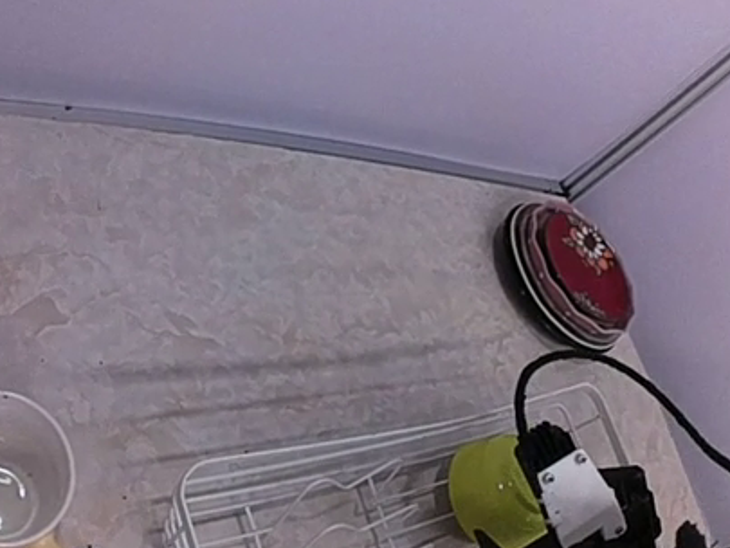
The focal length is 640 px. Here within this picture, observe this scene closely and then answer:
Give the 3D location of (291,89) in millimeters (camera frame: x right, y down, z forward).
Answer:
(-78, -193, 646)

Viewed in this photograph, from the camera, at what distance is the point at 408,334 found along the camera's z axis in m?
0.62

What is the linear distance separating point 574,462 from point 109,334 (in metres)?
0.34

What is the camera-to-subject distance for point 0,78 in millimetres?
495

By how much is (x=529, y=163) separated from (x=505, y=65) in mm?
262

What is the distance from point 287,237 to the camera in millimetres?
600

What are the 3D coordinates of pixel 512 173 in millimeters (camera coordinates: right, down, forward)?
(226, -154, 953)

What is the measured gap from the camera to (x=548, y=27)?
670 millimetres

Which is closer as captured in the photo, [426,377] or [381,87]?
[426,377]

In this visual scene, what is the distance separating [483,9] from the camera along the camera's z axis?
0.62m

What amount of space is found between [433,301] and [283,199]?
0.621 feet

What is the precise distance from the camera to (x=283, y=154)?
65.5 cm

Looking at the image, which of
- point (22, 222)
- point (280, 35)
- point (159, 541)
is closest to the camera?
point (159, 541)

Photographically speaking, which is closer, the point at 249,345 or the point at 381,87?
the point at 249,345

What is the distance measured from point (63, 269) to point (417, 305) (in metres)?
0.35

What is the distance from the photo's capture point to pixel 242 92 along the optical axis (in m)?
0.63

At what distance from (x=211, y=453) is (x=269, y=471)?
4.7cm

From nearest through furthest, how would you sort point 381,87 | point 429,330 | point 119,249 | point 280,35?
point 119,249 < point 280,35 < point 429,330 < point 381,87

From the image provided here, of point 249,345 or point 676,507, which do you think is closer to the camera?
point 249,345

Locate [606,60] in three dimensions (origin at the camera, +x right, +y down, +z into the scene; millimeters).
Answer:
(312, -277, 753)

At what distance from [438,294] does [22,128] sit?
447mm

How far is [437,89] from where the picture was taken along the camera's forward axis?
72.1 centimetres

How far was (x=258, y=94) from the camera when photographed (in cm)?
63.8
